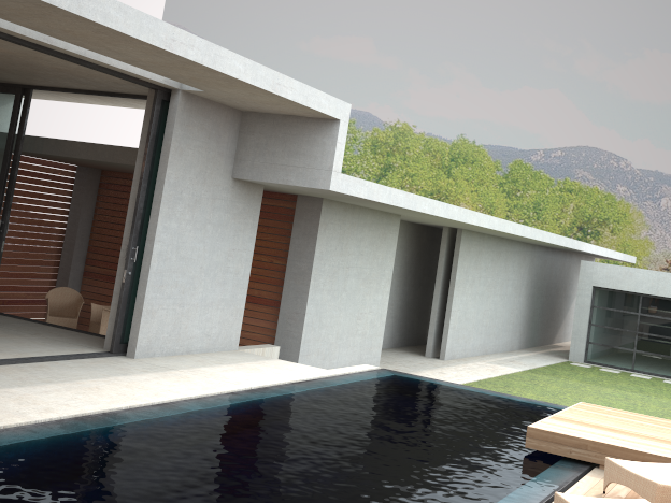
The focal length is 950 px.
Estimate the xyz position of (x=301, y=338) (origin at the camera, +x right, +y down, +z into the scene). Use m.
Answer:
(-0.53, 1.35, 15.37)

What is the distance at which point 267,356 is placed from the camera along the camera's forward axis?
1445 centimetres

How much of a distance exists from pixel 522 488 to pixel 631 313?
19035mm

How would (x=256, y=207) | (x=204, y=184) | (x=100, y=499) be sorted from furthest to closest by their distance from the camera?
(x=256, y=207) > (x=204, y=184) > (x=100, y=499)

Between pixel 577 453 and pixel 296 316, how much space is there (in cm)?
698

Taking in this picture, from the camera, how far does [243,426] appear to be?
8.80 metres

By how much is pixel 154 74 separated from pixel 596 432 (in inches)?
247

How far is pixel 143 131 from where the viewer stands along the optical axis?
11.8 metres

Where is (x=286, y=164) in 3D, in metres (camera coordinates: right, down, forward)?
(-0.64, -1.14, 12.50)

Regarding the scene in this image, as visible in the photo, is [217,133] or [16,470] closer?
[16,470]

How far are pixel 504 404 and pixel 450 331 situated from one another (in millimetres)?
9571

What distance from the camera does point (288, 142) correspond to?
1250 centimetres

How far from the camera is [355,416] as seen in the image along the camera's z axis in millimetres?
10006

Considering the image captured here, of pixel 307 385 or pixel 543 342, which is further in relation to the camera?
pixel 543 342

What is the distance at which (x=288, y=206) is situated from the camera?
1589 cm

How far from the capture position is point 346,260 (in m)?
16.4

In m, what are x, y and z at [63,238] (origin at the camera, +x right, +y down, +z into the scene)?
(-4.97, -0.27, 17.80)

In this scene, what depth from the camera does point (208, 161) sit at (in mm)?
12328

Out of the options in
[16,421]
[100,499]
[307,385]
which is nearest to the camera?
[100,499]

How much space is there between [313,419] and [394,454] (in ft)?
4.11

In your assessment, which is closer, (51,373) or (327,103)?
(51,373)

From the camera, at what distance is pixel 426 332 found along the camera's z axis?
80.9 ft

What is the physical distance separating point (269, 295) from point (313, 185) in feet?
13.3
